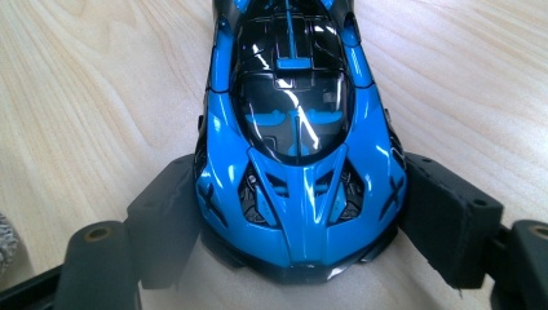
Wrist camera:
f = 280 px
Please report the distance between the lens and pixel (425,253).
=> Approx. 7.5 cm.
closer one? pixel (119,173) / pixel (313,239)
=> Pixel (313,239).
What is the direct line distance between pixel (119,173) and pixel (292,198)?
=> Approx. 7.8 cm.
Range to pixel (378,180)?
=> Approx. 7.5 cm.
